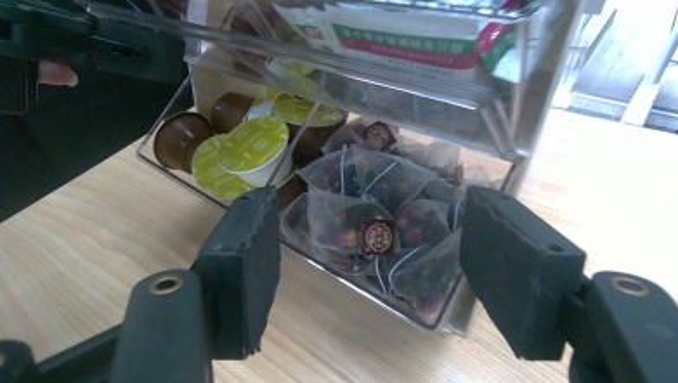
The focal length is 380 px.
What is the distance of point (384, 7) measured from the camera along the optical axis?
0.433 ft

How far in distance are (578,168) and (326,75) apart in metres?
0.27

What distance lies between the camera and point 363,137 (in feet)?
0.87

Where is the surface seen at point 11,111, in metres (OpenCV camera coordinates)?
(-0.157, -0.038, 0.179)

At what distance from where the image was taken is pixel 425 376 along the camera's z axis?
22.7 centimetres

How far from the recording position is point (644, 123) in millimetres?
1387

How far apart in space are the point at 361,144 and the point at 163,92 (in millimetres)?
1037

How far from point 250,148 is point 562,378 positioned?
0.788ft

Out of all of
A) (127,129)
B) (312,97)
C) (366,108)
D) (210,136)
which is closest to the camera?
(366,108)

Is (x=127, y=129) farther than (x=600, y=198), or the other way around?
(x=127, y=129)

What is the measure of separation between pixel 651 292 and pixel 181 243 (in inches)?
12.83

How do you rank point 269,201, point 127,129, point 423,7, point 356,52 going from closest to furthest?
point 269,201 → point 423,7 → point 356,52 → point 127,129

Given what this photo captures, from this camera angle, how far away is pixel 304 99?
295 mm

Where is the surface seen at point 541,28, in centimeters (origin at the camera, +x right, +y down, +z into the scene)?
(8.0, -6.4, 14.8)

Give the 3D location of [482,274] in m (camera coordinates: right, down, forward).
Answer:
(0.035, 0.020, 0.091)

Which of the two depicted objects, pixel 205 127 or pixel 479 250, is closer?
pixel 479 250

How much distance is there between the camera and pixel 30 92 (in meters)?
0.18

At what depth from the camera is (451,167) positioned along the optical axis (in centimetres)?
24.6

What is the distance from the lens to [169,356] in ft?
0.17

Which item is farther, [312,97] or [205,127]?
[205,127]

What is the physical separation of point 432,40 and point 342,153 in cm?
13.1

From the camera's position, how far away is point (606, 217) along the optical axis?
301 millimetres

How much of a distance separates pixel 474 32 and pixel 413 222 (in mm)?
121
